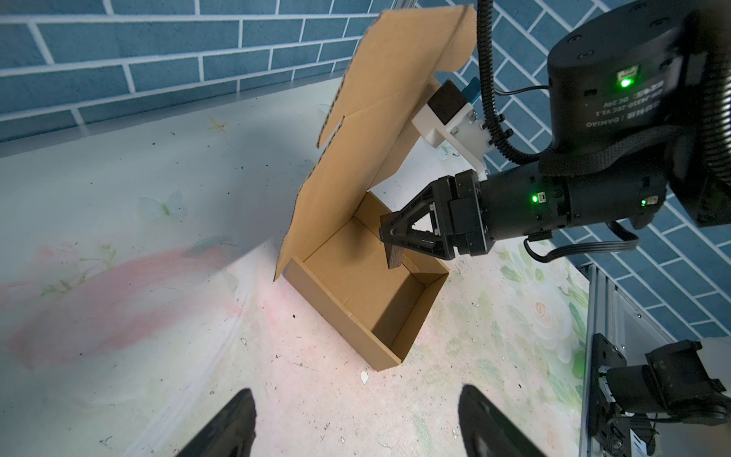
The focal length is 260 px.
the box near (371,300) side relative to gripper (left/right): right
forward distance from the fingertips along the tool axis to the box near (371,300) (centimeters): 20.5
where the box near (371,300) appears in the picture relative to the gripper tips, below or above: above
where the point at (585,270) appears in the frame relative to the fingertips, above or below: above
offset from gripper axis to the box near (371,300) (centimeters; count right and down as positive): [1.9, 12.4]
